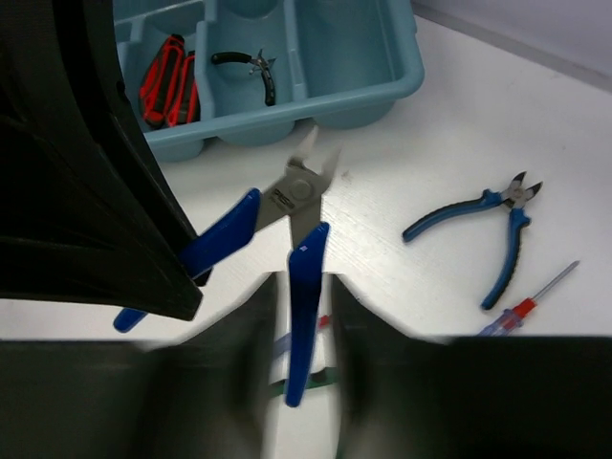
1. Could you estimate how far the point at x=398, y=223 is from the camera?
approx. 0.421 m
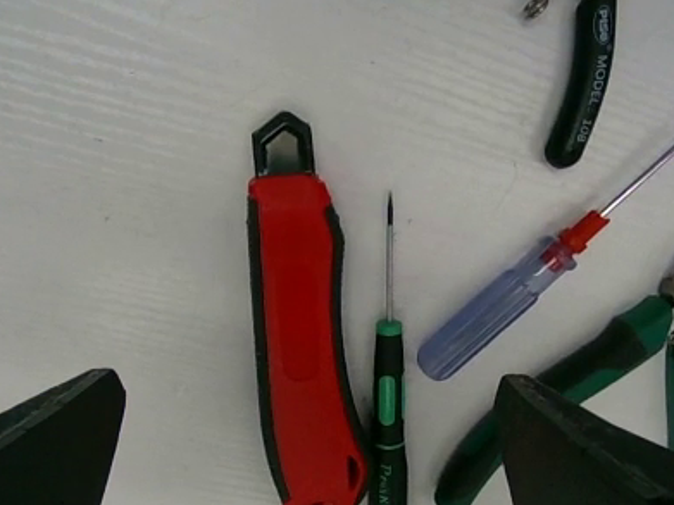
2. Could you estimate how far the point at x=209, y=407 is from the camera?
approx. 0.254 m
